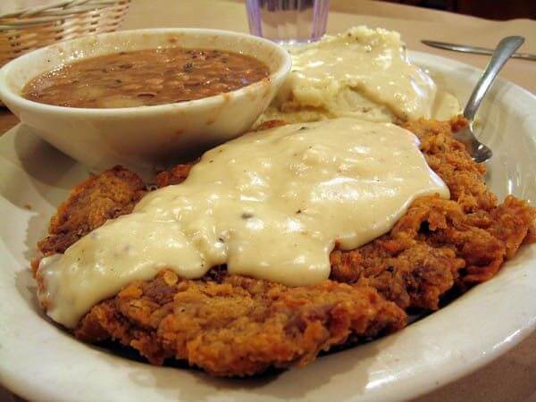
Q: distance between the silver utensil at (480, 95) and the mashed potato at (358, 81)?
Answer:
I get 3.0 in.
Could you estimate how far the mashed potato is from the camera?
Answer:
19.9 in from the camera.
